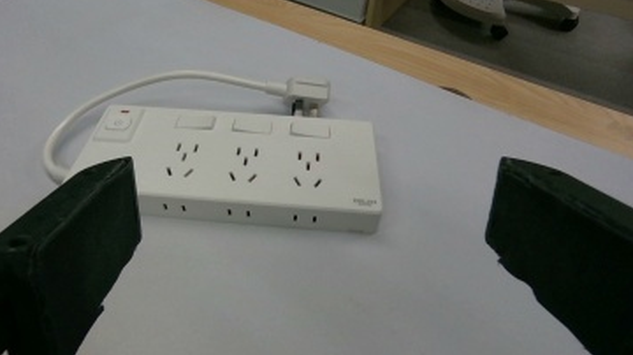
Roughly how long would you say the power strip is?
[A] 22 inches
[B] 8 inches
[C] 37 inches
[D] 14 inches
[B] 8 inches
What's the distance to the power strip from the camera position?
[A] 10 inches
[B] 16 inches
[A] 10 inches
